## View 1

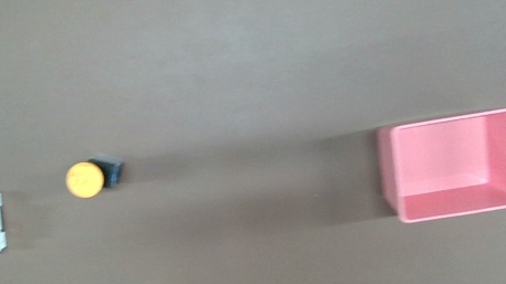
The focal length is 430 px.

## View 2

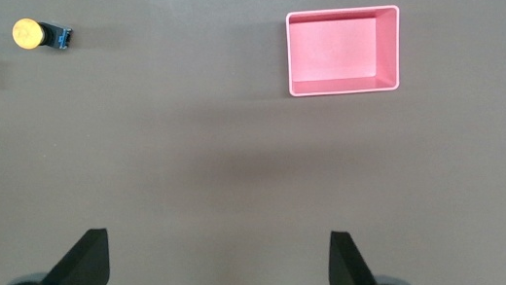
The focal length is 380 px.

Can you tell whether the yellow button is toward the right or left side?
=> left
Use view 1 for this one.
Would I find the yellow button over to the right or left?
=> left
